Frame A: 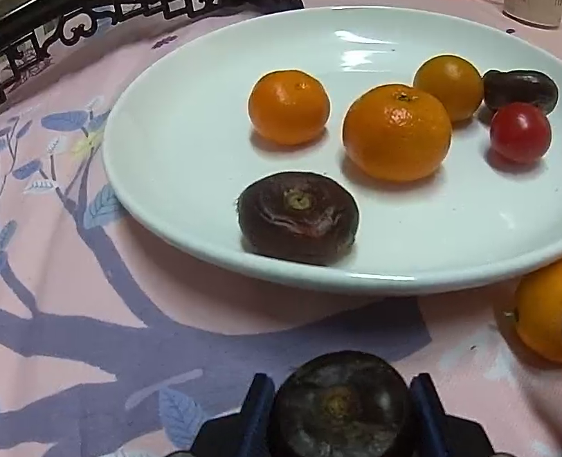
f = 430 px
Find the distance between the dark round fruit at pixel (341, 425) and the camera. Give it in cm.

9.8 centimetres

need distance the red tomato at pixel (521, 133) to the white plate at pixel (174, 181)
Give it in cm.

15.6 centimetres

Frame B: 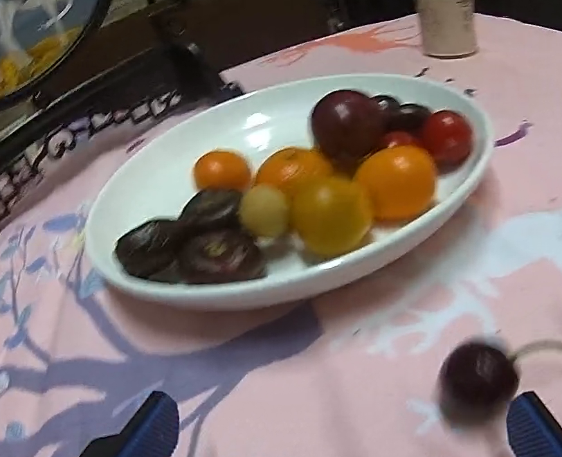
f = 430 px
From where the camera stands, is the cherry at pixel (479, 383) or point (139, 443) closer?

point (139, 443)

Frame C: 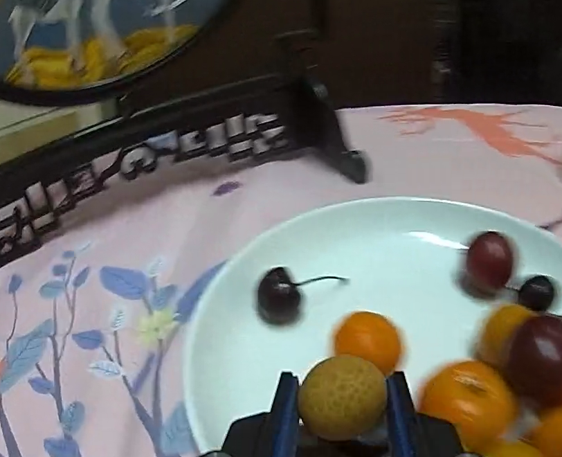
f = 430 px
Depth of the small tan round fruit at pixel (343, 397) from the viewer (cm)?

11.3 centimetres

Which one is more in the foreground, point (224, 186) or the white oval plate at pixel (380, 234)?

the white oval plate at pixel (380, 234)

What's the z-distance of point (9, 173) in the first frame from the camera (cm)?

25.4 centimetres

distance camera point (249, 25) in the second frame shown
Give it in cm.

109.4 centimetres

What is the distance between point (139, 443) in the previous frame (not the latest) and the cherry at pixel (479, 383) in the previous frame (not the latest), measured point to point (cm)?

10.1 centimetres

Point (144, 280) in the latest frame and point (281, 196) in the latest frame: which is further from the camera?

point (281, 196) in the latest frame

